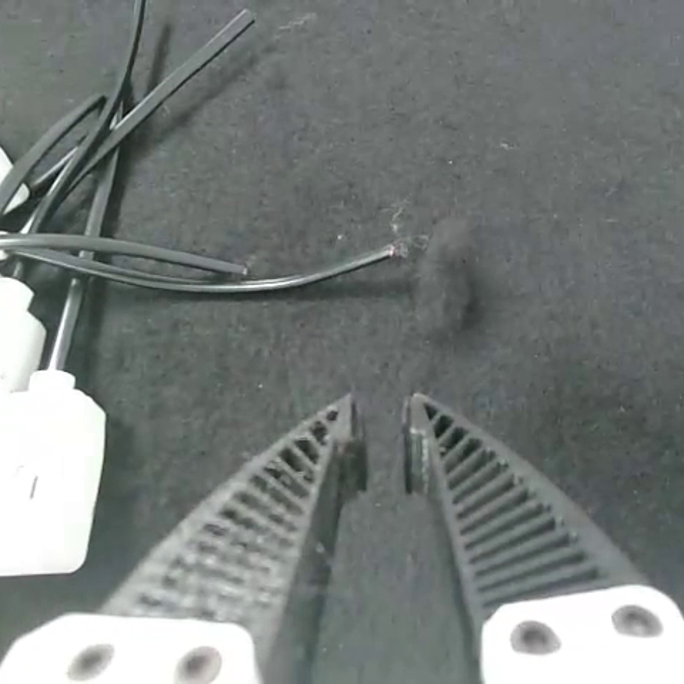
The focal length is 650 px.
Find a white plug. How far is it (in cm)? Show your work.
Position in the image: (40, 435)
Edges: (39, 372), (39, 573)
Size in pixels = 573 - 372 = 201 px
Actual size ~ 5.8 cm
Depth = focal length * actual size / size in pixels = 650 * 5.8 / 201 = 18.8 cm
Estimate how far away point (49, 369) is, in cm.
20.3
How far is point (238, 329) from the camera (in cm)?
20.9
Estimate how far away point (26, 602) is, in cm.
18.2
